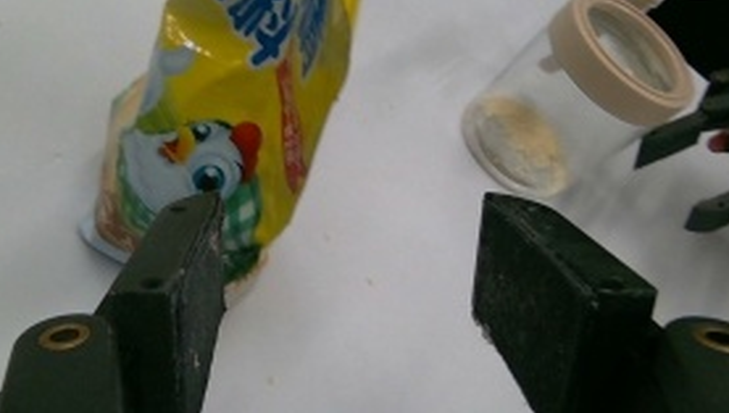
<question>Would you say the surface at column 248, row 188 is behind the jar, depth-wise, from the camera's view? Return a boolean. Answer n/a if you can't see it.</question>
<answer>false</answer>
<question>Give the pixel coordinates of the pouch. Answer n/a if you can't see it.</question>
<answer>column 246, row 98</answer>
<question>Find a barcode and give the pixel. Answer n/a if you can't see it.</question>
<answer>n/a</answer>
